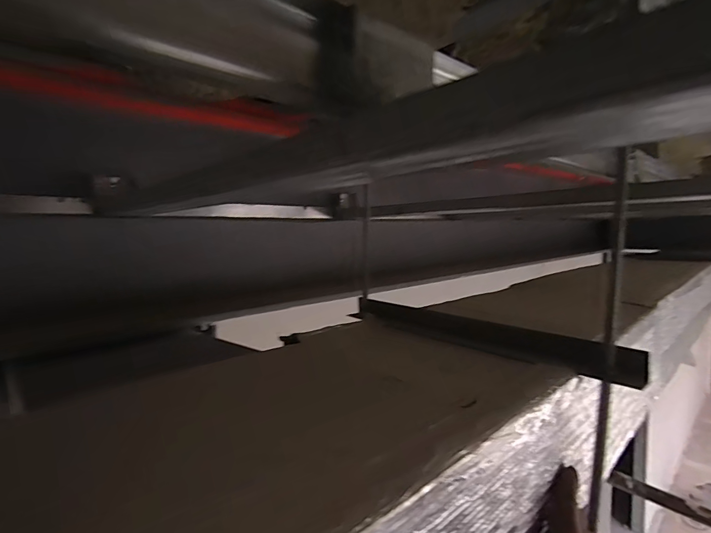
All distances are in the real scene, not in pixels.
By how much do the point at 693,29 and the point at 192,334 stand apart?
0.588 meters

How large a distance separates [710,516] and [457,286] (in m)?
0.854

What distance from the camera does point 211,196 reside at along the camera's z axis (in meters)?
0.623

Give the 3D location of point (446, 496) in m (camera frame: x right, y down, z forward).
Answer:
(0.044, 0.110, 0.184)

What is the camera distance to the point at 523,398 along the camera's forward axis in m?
0.251

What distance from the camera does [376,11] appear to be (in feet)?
1.070

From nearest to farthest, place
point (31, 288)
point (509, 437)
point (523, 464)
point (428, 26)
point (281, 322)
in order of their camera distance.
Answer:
1. point (509, 437)
2. point (523, 464)
3. point (428, 26)
4. point (281, 322)
5. point (31, 288)

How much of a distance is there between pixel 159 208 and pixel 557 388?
563 millimetres

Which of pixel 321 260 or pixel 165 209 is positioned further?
pixel 321 260

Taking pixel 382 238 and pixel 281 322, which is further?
pixel 382 238

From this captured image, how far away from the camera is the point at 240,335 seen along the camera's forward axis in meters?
0.505

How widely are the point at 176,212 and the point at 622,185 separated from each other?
1.858ft

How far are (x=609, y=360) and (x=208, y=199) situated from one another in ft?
1.872

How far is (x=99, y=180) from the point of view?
51.7cm

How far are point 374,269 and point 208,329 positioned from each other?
1.301 ft

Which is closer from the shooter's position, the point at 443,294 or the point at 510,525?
the point at 510,525

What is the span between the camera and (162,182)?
0.579 metres

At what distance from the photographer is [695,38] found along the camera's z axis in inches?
9.81

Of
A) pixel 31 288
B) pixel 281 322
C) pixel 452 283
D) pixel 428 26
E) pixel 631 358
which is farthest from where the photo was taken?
pixel 452 283

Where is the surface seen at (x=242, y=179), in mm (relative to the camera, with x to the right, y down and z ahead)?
(-188, -145, 636)

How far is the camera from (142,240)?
0.571m

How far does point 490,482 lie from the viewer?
215mm

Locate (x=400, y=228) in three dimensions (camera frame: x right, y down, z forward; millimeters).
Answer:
(94, -80, 802)
